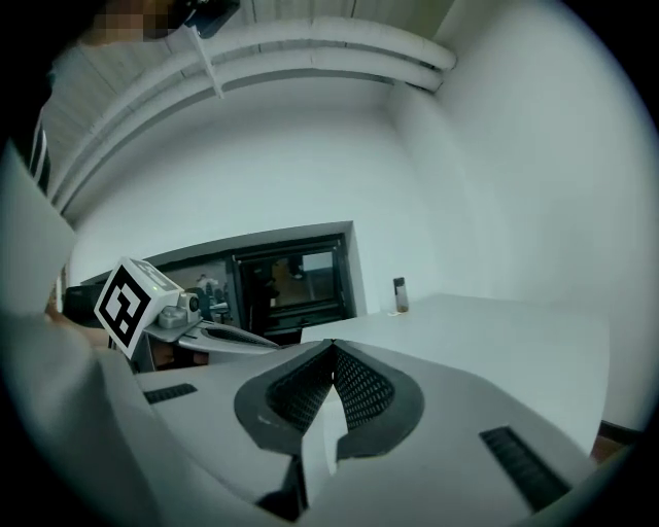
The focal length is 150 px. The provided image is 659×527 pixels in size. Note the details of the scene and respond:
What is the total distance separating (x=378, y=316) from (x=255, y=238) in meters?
0.931

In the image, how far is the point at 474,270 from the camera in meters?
0.721

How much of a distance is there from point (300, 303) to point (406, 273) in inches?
38.75

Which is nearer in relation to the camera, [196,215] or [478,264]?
[478,264]

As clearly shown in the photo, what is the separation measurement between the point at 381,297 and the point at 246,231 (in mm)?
955

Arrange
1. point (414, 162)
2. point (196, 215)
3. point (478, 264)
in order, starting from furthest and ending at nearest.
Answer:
point (414, 162), point (196, 215), point (478, 264)

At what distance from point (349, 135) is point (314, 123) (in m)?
0.317

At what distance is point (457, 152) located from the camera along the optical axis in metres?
0.666

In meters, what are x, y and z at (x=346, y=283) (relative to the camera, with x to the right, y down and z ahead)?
(0.103, 0.145, 1.201)

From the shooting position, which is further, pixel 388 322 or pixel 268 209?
pixel 268 209

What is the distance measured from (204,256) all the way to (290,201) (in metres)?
0.923

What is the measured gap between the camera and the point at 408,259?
100.5 centimetres

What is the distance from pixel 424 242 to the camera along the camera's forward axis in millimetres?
1031

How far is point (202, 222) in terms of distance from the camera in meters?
0.858

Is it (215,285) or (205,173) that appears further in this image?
(215,285)

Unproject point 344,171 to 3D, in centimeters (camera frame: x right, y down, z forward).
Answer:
(7.9, -66.5, 100.5)

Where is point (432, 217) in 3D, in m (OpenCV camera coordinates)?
(0.723, -0.344, 0.994)

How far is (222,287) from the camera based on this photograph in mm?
1138

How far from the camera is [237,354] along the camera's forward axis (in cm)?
12.3

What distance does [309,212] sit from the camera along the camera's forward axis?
0.951 metres

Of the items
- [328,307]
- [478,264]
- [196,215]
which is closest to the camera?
[478,264]

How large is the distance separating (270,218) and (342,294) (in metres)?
0.775

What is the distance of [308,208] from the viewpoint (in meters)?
0.952
